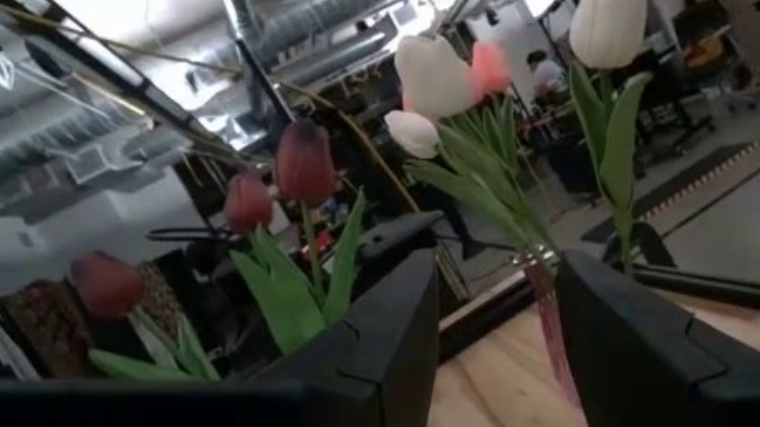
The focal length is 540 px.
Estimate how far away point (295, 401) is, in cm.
3.5
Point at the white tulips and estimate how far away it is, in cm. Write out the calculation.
Position in the image: (608, 15)
Opposite edges: (573, 15), (646, 15)
Apparent span = 646 - 573 = 73 px
Physical span: about 3.2 cm
Depth = focal length * physical span / apparent span = 540 * 3.2 / 73 = 23.7 cm
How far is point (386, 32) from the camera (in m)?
5.23
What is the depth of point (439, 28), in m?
5.29
